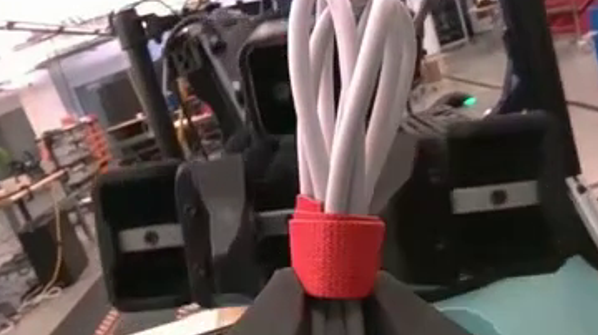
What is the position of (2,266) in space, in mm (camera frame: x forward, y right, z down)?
(4400, -2497, 832)

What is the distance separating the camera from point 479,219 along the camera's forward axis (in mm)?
207

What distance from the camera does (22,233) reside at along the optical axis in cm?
419.0

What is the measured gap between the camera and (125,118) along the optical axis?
209.39 inches

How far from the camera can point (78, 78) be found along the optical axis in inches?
203.97

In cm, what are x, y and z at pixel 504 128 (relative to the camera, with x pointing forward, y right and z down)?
(20.4, 7.7, -1.4)

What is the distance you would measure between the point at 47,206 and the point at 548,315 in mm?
4798

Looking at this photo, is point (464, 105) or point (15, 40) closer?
point (464, 105)

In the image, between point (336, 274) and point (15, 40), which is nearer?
point (336, 274)

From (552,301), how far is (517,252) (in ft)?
1.46

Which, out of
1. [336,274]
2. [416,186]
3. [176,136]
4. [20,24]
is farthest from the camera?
[20,24]

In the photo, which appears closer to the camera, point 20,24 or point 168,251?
point 168,251

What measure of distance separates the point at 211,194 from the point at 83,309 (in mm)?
3778

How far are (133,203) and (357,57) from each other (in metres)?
0.15

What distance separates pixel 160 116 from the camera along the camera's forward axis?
3.662 feet

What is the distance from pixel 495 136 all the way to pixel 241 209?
0.323 ft

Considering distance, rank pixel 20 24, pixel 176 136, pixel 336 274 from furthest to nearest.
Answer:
pixel 20 24 → pixel 176 136 → pixel 336 274

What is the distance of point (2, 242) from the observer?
4.55m

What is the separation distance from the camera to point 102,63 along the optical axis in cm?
522.9

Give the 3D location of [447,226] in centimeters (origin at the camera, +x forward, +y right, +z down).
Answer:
(20.2, 5.6, 2.2)

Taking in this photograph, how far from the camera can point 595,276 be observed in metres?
0.61

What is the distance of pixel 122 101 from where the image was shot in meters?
5.30
